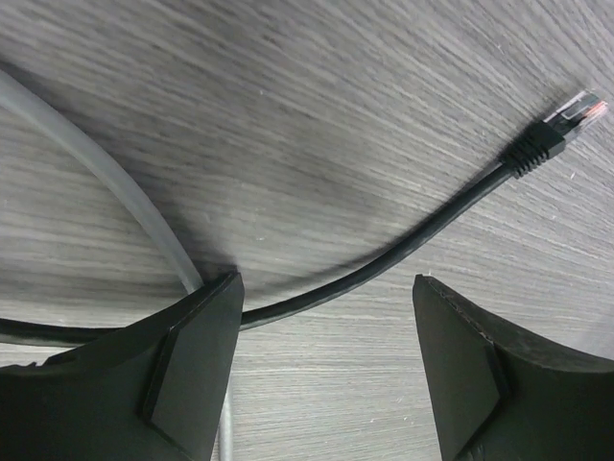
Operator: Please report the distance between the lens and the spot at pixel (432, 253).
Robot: 188 mm or so.
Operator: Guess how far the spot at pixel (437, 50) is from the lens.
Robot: 128 mm or so.
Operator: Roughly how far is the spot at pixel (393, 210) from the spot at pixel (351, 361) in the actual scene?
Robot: Around 94 mm.
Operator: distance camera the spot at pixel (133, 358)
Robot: The depth is 76 mm.
